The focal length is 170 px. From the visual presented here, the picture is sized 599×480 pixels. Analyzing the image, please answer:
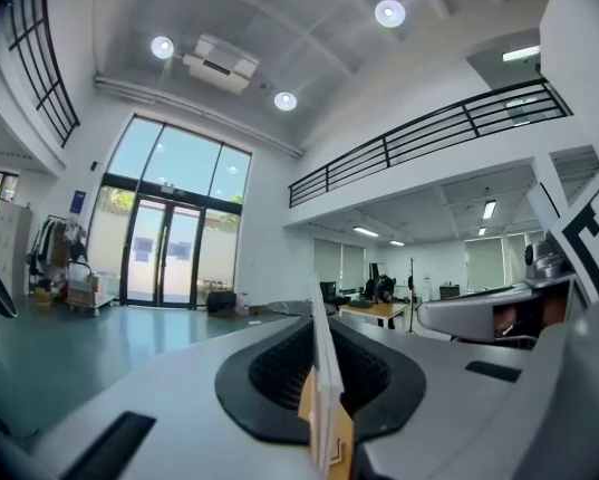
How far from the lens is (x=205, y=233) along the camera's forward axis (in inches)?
142.05

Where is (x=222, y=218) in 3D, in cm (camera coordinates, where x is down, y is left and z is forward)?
(-51.3, 183.6, 385.8)

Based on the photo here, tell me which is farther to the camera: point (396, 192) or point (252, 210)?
point (252, 210)

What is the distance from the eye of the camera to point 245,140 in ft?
13.428

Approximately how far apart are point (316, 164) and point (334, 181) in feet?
3.131

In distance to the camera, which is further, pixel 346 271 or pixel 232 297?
pixel 346 271

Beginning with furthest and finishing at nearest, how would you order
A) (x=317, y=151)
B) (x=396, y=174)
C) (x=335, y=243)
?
(x=335, y=243)
(x=317, y=151)
(x=396, y=174)

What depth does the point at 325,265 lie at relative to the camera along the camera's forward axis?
215.13 inches

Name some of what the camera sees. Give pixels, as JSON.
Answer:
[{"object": "thin white card", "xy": [322, 386]}]

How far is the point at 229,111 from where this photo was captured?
3.571 meters

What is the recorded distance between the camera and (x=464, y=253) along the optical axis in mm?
4345

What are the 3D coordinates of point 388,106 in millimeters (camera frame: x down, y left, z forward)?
(-2552, -1652, 2447)

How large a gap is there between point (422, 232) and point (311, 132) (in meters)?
4.477

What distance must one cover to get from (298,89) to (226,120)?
6.369 ft

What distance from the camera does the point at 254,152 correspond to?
423.8 centimetres

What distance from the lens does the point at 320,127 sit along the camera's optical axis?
385.7 cm

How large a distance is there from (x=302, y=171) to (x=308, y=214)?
5.088 ft

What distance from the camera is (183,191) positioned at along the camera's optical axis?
10.959 ft
